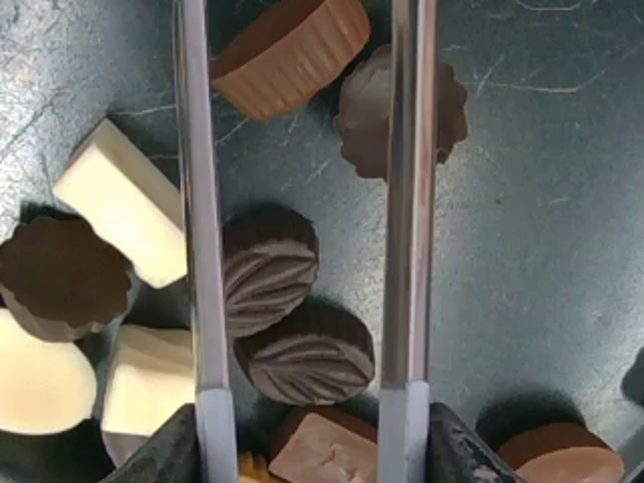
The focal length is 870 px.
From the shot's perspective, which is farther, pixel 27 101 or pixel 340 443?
pixel 340 443

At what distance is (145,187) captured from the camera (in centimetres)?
19.0

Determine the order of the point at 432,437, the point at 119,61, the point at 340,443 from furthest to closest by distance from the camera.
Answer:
the point at 340,443
the point at 119,61
the point at 432,437

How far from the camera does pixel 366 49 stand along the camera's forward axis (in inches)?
7.80

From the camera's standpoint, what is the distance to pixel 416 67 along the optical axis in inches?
5.17

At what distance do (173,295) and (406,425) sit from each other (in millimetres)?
106

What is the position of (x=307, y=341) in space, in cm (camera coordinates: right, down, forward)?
(-0.4, 2.5, 21.5)

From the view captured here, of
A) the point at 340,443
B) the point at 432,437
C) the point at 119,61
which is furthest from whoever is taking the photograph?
the point at 340,443

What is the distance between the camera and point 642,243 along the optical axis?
0.23 metres

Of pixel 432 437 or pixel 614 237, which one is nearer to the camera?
pixel 432 437

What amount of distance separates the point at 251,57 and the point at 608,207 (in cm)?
10.5

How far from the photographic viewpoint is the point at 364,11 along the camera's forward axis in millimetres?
199

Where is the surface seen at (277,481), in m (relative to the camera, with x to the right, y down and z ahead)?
(-0.012, 0.064, 0.226)

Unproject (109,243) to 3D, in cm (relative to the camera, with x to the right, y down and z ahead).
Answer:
(-4.9, 0.1, 20.2)

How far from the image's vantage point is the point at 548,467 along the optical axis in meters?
0.23

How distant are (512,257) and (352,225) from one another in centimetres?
4.5

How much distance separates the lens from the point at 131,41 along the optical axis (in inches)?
7.69

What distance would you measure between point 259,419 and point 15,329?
0.07 meters

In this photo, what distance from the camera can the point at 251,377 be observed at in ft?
0.71

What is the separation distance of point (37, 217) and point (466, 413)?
12.8 cm

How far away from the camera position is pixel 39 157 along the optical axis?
0.20 meters
